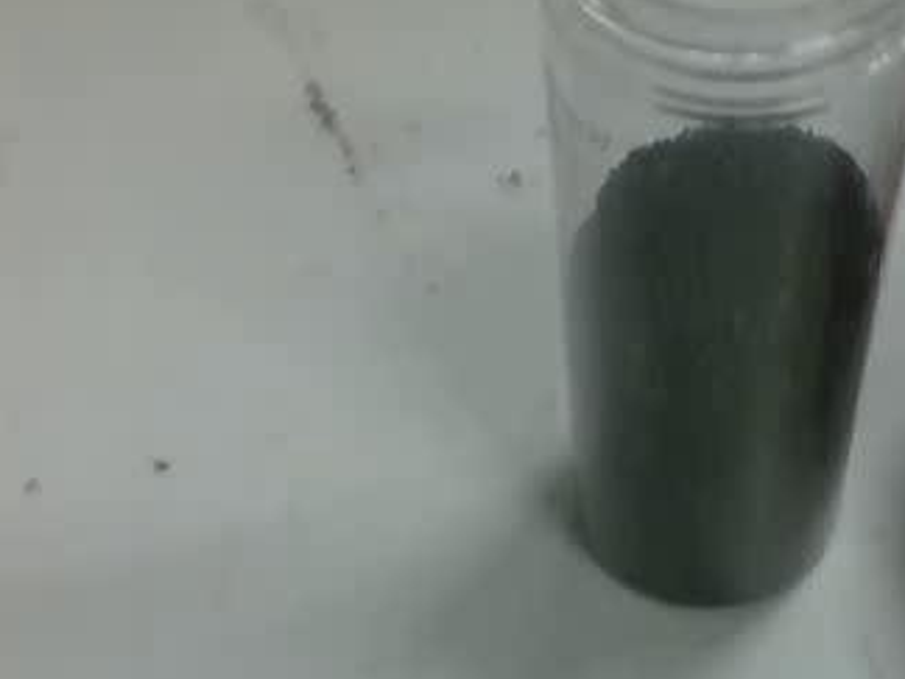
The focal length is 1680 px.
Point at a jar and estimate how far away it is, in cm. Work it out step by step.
Location: (736, 264)
Endpoints: (560, 252), (884, 252)
Size in the image = 884 - 560 = 324 px
Actual size ≈ 5.8 cm
Depth = focal length · actual size / size in the image = 1680 · 5.8 / 324 = 30.1 cm
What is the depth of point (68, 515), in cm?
40.9
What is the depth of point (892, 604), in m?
0.393
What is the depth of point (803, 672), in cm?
38.5
